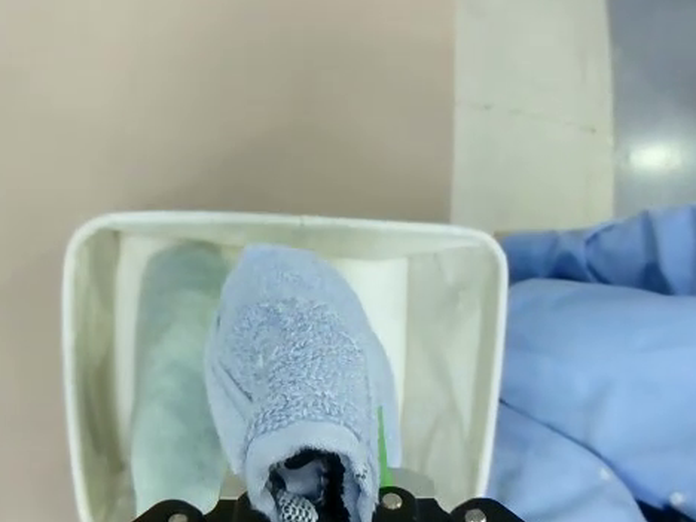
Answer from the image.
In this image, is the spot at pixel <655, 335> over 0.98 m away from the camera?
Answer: nope
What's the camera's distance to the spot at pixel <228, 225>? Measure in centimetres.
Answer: It's 31.6 cm away.
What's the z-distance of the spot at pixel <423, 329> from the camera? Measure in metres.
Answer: 0.457 m or so.
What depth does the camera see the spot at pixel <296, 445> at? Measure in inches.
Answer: 3.7 in.
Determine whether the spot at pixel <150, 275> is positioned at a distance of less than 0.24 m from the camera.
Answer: nope
